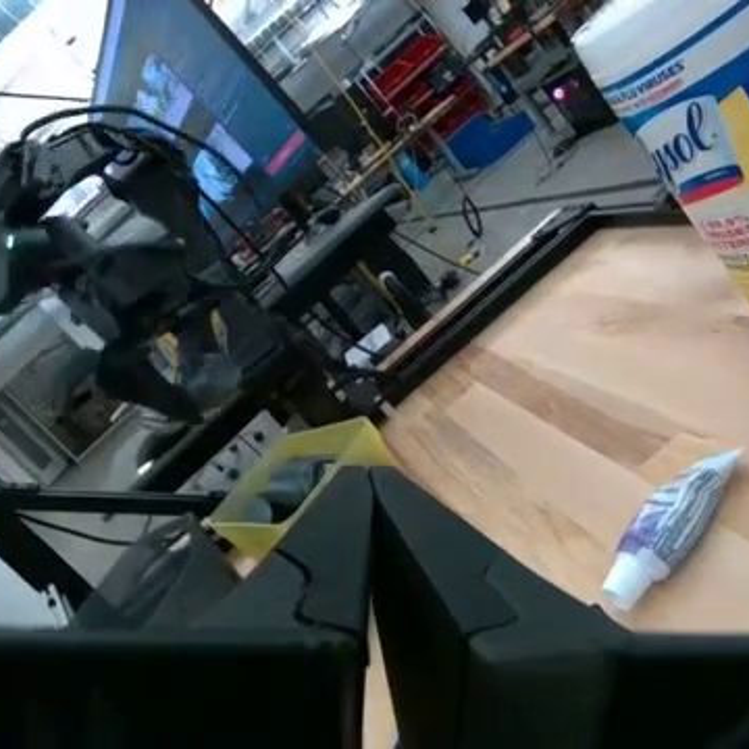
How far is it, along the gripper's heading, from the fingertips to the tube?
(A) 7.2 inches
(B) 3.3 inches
A
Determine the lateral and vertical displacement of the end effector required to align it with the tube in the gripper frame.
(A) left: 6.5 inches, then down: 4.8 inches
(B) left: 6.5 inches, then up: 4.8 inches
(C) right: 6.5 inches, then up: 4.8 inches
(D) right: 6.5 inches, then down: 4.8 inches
D
